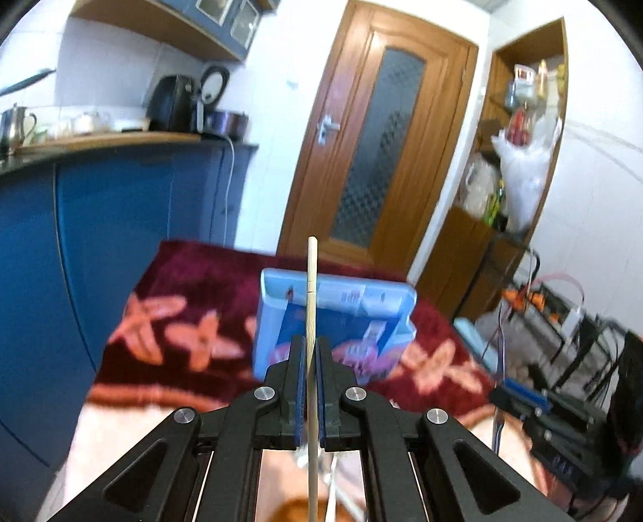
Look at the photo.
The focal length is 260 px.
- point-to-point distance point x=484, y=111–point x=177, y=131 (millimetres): 1577
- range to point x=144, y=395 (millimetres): 191
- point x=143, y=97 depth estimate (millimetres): 874
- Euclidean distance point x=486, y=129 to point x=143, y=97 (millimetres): 1753
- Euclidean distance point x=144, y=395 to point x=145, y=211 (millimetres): 661
